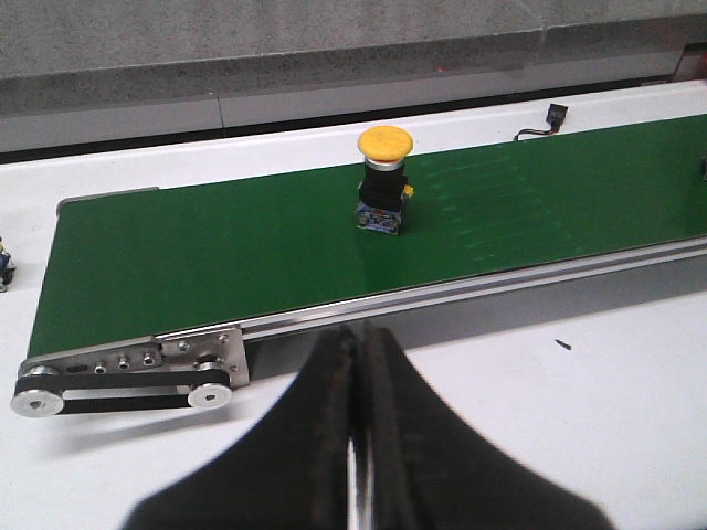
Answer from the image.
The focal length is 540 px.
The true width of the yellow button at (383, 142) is 3.6 centimetres.
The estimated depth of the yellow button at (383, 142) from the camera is 35.8 centimetres.
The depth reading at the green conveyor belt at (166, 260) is 38.9 centimetres.
